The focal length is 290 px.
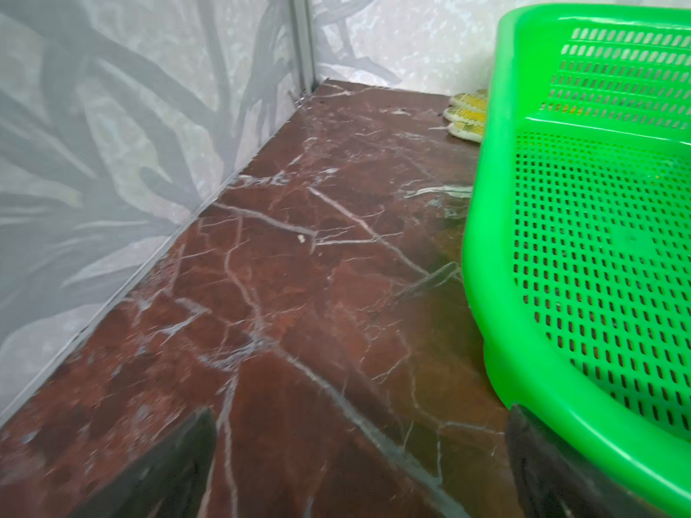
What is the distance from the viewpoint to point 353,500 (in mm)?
138

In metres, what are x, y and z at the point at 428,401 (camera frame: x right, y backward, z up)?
(0.047, -0.161, -0.075)

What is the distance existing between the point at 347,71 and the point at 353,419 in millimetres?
465

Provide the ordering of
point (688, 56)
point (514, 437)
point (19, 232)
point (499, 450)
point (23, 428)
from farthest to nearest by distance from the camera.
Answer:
point (688, 56)
point (19, 232)
point (23, 428)
point (499, 450)
point (514, 437)

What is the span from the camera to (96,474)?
152mm

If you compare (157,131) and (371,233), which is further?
(157,131)

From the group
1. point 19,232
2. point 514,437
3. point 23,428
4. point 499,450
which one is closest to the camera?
point 514,437

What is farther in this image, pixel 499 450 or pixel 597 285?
pixel 597 285

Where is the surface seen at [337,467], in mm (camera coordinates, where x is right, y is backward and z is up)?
(-3, -146, -98)

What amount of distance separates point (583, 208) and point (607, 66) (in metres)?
0.136

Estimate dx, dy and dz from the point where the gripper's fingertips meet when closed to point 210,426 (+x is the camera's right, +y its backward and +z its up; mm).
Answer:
(-49, -2, -1)

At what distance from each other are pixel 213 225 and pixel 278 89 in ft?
0.885

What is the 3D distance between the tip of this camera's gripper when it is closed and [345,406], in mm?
73

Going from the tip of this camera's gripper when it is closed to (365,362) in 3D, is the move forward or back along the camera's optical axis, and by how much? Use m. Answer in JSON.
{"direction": "forward", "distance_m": 0.081}

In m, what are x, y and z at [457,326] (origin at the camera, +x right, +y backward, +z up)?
(0.073, -0.185, -0.041)

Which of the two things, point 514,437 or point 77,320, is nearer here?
point 514,437

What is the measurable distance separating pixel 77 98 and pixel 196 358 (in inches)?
7.75

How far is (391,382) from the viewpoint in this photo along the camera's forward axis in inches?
6.63

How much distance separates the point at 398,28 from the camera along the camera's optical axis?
15.50 inches

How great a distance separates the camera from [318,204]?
267mm

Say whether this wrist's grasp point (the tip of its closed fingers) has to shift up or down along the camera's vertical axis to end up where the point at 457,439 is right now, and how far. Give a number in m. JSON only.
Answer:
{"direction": "down", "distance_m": 0.038}

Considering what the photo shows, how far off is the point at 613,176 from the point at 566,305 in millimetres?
160

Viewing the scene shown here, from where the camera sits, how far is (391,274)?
214 mm

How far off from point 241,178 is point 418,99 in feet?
0.829

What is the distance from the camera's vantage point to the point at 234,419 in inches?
6.41

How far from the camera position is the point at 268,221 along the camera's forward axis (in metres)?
0.256

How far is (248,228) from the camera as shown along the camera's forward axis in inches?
9.94
